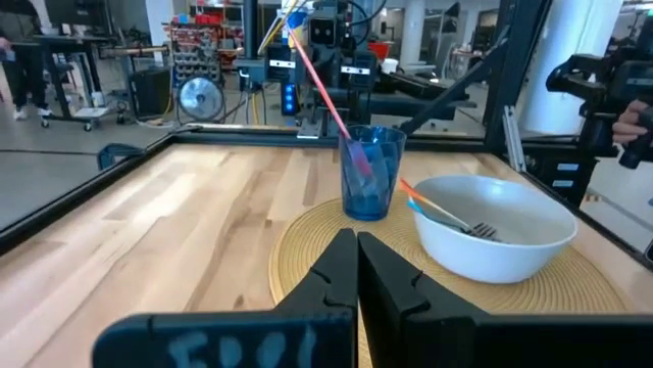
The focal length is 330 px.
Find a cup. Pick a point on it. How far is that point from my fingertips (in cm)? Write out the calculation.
Where the fingertips would meet: at (360, 244), depth ≈ 11.0 cm
Cup: at (368, 189), depth ≈ 39.1 cm
Forward = object depth − fingertip depth = 39.1 − 11.0 = 28.1 cm
Right of the fingertips ≈ 3.6 cm
Down from the fingertips ≈ -1.6 cm
Straight-line distance = √(forward² + right² + down²) = √(28.1² + 3.6² + (-1.6)²) = 28.4 cm
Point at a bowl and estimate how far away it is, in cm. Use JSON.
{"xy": [534, 223], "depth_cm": 38.0}
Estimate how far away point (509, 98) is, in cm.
69.5
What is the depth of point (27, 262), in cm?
29.6
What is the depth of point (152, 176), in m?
0.451
